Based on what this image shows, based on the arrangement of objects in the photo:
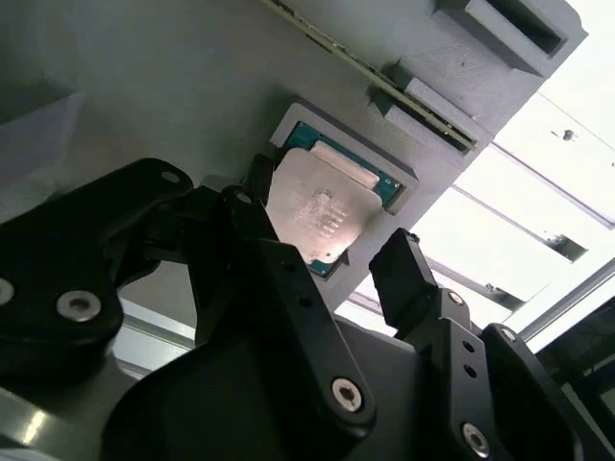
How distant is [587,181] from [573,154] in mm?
17

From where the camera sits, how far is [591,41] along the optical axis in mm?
138

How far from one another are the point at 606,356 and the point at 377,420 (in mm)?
1667

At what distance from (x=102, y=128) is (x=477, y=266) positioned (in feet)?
0.595

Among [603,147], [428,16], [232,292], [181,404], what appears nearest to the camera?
[181,404]

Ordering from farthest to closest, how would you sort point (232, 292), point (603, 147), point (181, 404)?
point (603, 147) > point (232, 292) > point (181, 404)

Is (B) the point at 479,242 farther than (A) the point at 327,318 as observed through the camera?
Yes

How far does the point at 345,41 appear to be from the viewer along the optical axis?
13.1cm

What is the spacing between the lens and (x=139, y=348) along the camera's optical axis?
223mm

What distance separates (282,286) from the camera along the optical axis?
0.261 feet

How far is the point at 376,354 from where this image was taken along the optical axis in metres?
0.085

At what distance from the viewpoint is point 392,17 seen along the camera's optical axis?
5.00 inches

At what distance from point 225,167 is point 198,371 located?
4.13 inches

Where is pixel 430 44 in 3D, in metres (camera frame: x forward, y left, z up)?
(0.131, -0.043, 0.064)

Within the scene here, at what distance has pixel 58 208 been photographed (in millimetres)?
77

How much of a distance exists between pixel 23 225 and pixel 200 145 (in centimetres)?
8.8

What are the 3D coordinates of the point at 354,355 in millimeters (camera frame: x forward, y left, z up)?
(80, -10, -27)

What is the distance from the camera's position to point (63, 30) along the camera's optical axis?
0.129 meters

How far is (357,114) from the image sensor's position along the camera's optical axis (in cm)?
14.4

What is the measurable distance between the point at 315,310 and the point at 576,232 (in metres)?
0.165

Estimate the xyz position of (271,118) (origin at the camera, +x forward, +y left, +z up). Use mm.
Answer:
(145, 13, 42)

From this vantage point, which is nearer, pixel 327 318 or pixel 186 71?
pixel 327 318

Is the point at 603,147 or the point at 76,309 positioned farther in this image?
the point at 603,147
